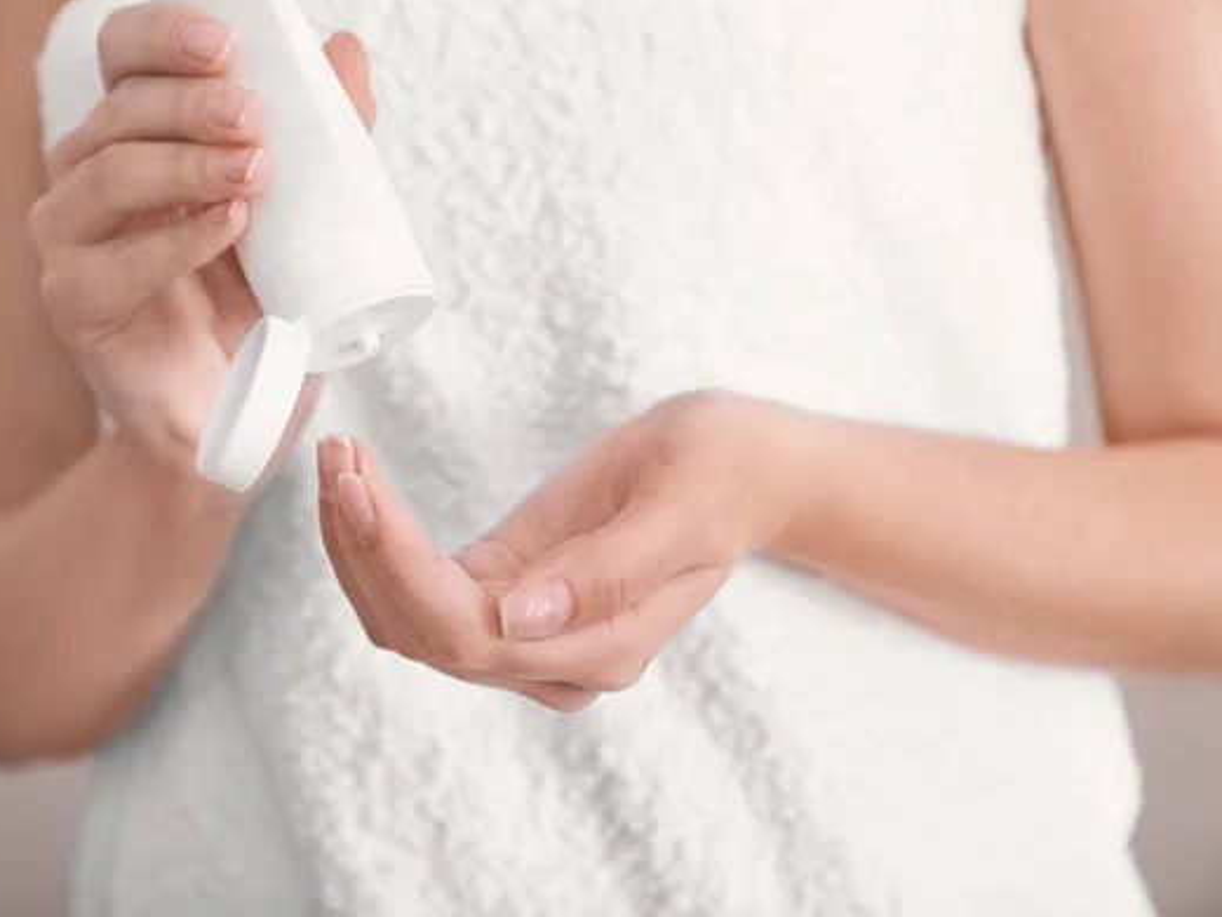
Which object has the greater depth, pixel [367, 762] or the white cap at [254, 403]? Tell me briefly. Pixel [367, 762] is the farther one.
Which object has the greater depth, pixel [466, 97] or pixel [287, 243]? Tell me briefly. Pixel [466, 97] is the farther one.
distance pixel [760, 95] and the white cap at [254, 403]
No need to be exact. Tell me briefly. Roughly 212mm.
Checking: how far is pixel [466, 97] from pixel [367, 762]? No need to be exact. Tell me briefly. 188mm or so.
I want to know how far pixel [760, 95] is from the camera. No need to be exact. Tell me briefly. About 602mm.
